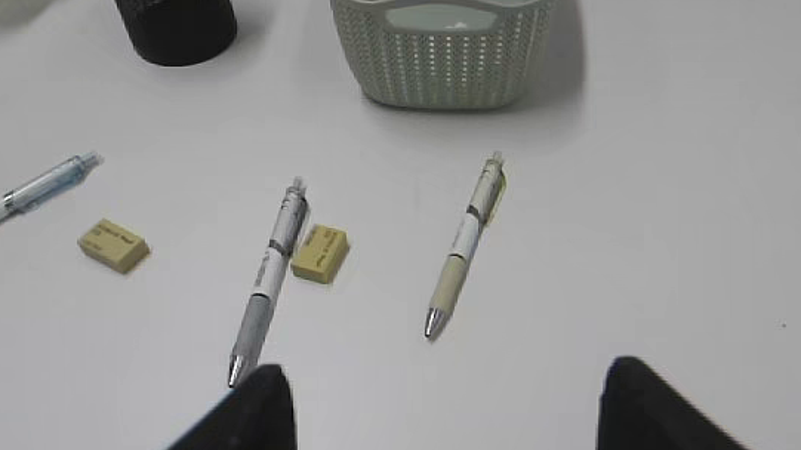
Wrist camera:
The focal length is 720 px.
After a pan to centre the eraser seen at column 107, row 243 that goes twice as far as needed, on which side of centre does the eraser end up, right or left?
Right

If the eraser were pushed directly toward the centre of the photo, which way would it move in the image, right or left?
Right

